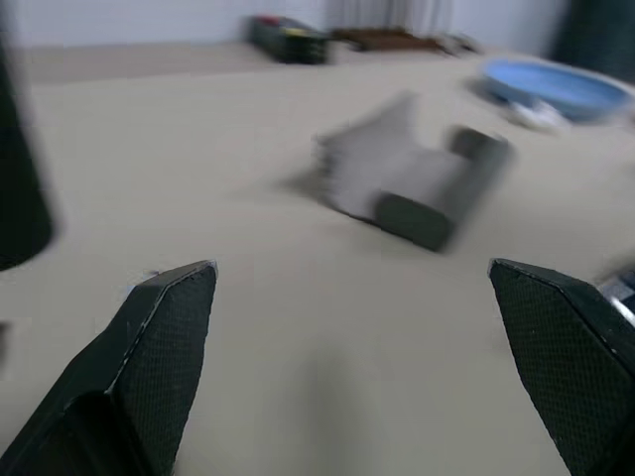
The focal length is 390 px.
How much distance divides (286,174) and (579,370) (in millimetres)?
245

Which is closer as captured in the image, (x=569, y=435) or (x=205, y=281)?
(x=569, y=435)

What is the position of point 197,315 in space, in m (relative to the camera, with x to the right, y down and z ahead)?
(-0.026, 0.017, 0.087)

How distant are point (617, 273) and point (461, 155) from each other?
157 mm

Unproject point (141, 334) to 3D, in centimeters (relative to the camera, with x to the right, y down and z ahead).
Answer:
(-2.8, 1.5, 6.3)

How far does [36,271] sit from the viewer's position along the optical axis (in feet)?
0.634

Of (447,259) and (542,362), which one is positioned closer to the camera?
(542,362)

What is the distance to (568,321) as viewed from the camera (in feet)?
0.227

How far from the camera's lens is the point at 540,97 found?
465 mm

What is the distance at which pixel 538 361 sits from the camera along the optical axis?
8.0cm

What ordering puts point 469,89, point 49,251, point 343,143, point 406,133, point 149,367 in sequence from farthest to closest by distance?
point 469,89, point 406,133, point 343,143, point 49,251, point 149,367

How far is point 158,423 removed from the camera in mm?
66

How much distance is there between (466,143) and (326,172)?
154mm

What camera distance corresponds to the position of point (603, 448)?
0.200ft

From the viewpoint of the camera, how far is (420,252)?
9.17 inches

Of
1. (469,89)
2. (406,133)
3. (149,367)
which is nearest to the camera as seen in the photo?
(149,367)

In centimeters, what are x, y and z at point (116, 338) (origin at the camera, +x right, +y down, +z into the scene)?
(-3.2, 1.6, 6.3)

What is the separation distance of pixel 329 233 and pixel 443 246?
0.222 ft

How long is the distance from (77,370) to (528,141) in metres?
0.449

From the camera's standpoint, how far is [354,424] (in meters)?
0.143

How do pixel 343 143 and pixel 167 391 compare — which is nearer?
pixel 167 391

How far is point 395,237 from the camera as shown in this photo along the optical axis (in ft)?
0.798
